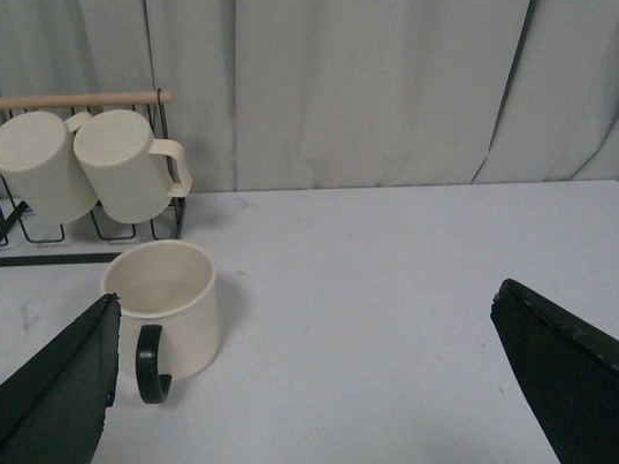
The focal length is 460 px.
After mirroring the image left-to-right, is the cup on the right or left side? right
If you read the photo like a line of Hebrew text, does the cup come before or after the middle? after
